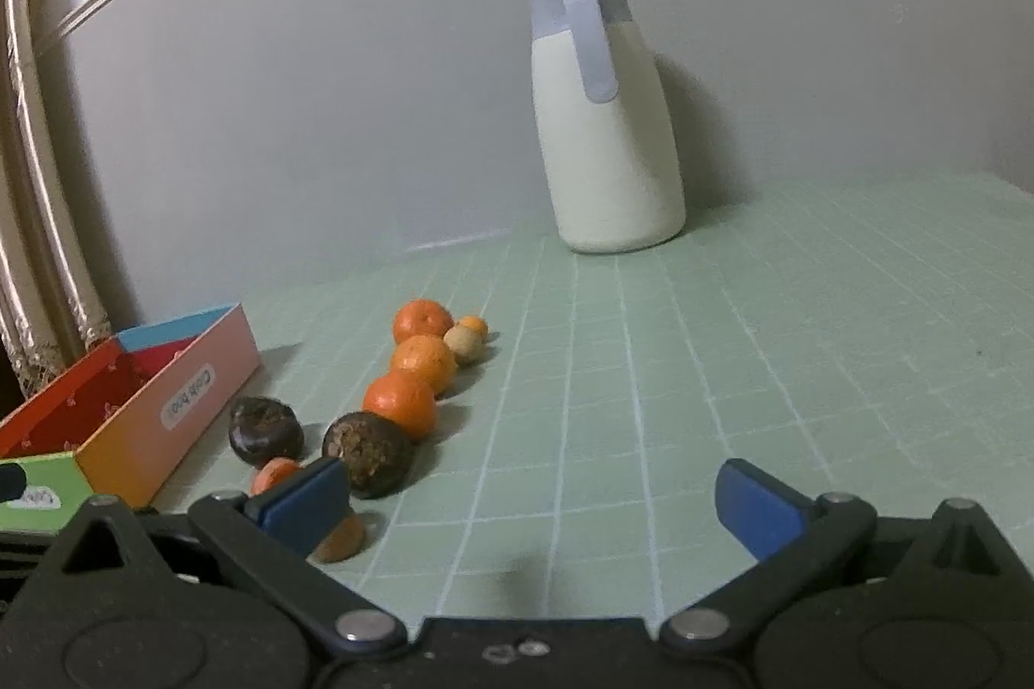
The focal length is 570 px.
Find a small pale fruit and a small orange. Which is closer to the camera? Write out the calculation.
Small pale fruit: at (462, 338), depth ~ 37.6 cm
Small orange: at (398, 397), depth ~ 29.0 cm
Depths: 29.0 < 37.6
Answer: small orange
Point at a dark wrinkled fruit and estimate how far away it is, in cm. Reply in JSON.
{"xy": [373, 449], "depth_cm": 25.9}
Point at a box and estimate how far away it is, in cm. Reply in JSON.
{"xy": [115, 424], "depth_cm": 27.4}
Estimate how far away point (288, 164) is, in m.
0.683
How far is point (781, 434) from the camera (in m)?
0.241
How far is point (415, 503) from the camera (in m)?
0.255
